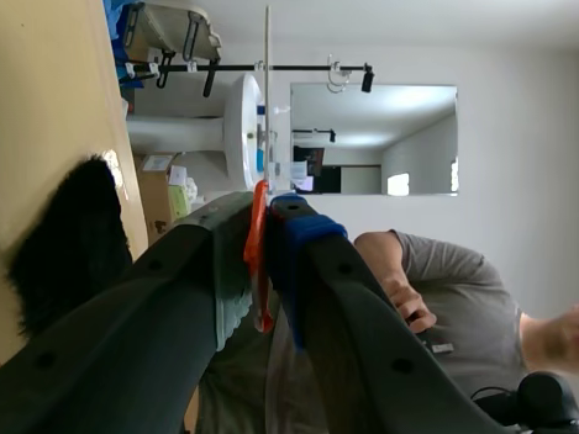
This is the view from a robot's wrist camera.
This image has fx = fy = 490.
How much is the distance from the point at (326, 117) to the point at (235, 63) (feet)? about 2.1 feet
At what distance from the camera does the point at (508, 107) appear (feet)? about 7.8 feet
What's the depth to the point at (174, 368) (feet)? about 0.3 feet
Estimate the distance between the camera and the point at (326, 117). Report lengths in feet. about 9.1 feet
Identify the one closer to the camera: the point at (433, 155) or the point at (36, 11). the point at (36, 11)
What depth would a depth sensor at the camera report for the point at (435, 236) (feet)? about 8.0 feet
